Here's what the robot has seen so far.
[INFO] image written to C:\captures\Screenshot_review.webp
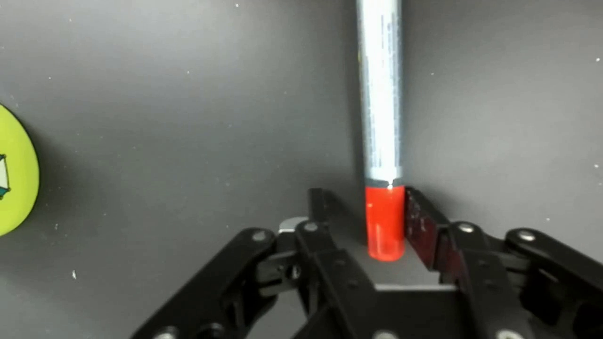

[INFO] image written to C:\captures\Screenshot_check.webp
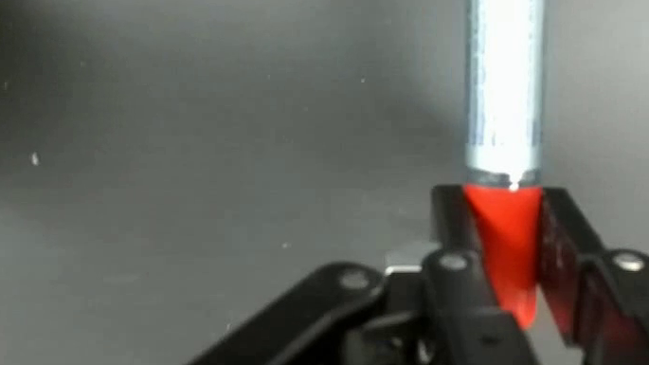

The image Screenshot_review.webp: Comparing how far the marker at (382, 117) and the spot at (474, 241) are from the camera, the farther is the marker at (382, 117).
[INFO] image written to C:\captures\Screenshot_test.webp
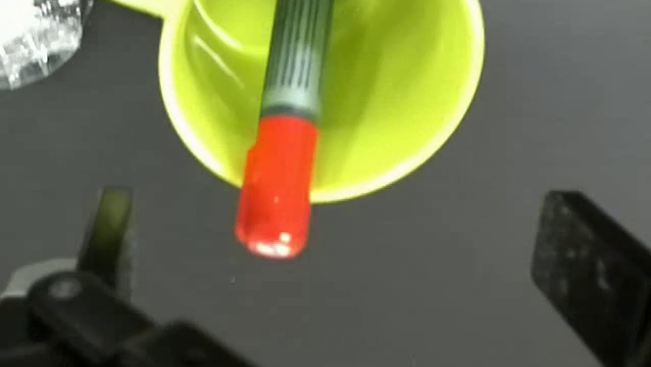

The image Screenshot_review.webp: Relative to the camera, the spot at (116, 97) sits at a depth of 17.9 cm.
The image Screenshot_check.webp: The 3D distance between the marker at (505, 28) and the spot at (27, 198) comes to 21.0 cm.
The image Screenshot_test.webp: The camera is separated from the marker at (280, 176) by 20.0 cm.
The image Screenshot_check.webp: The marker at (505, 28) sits 14.6 cm from the camera.
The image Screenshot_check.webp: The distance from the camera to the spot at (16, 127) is 27.4 cm.
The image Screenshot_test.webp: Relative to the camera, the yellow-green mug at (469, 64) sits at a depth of 20.6 cm.
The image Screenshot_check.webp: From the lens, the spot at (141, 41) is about 25.8 cm away.
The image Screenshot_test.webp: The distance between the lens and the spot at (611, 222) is 15.1 cm.
